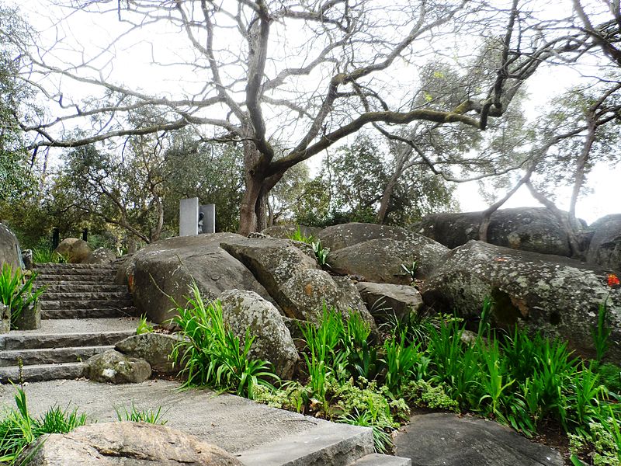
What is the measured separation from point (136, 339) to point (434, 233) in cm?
801

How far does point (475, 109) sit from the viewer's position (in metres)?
8.63

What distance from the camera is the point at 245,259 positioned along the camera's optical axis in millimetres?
7316

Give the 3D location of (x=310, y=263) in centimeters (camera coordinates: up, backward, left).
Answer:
(-50, -683, 1)

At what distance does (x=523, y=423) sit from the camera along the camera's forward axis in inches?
146

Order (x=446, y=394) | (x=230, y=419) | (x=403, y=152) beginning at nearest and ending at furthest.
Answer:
1. (x=230, y=419)
2. (x=446, y=394)
3. (x=403, y=152)

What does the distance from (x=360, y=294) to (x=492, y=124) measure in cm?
784

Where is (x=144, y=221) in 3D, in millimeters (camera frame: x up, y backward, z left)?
(546, -20109, 8034)

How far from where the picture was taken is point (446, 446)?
128 inches

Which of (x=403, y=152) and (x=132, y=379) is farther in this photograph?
(x=403, y=152)

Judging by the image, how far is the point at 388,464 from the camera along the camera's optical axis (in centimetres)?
249

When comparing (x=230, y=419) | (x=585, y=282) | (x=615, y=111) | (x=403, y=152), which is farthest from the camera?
(x=403, y=152)

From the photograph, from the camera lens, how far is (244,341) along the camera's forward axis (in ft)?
13.7

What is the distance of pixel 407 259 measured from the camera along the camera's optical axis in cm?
834

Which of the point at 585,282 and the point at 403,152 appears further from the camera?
the point at 403,152

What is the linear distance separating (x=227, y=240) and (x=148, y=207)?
1314 centimetres

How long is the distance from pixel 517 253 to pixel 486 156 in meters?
5.35

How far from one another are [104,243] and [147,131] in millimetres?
14409

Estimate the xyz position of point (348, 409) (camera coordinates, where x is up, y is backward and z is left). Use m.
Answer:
(-1.51, -3.55, -0.33)

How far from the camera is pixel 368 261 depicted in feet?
26.7

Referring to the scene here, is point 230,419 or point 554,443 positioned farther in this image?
point 554,443

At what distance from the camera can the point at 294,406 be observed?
345 cm

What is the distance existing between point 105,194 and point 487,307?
58.0 feet
